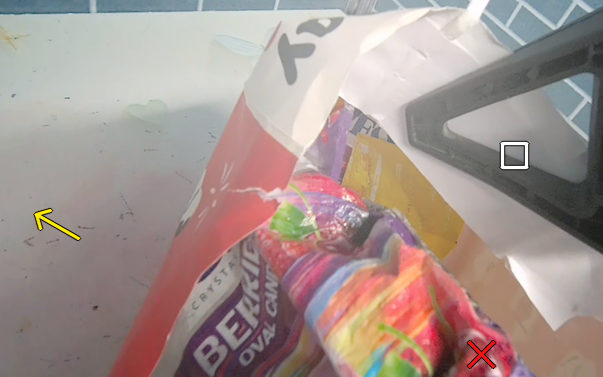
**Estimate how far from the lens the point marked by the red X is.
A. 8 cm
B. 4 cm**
A.

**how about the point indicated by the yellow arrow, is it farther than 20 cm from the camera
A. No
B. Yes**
B.

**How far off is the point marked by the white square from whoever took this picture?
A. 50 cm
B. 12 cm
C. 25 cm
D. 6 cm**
B.

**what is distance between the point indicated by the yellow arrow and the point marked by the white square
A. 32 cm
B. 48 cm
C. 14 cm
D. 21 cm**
A.

